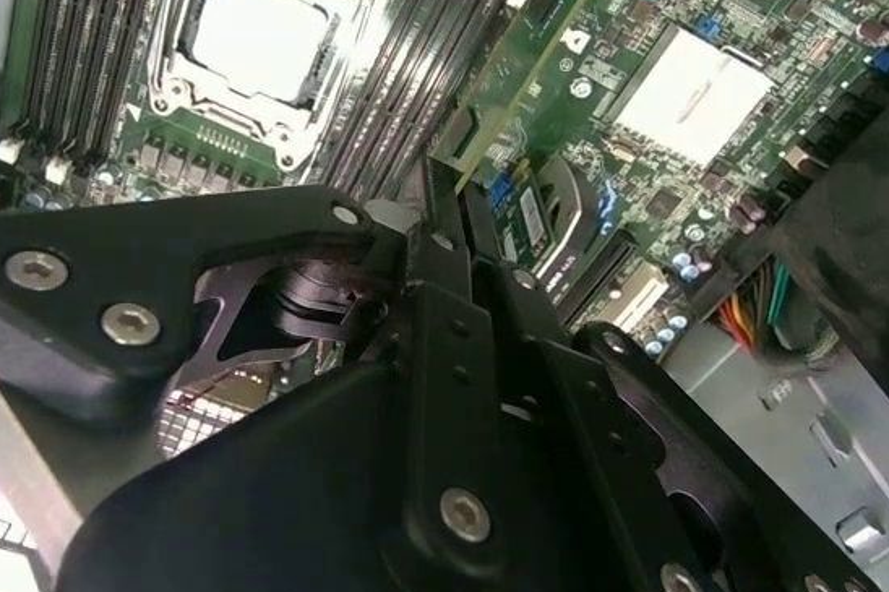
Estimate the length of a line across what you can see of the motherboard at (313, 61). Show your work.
True span ≈ 32.5 cm
Edge pixels: (13, 30), (821, 116)
Apparent span = sqrt((821 - 13)^2 + (116 - 30)^2) = 813 px
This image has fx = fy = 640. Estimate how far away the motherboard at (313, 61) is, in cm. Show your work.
Depth = focal length * true span / apparent span = 640 * 32.5 / 813 = 25.6 cm
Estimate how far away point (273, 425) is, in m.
0.072
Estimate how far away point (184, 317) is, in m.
0.076
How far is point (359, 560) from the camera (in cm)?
6.1
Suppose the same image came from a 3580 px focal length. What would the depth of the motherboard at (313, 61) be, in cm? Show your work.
Depth = focal length * true span / apparent span = 3580 * 32.5 / 813 = 143.1 cm
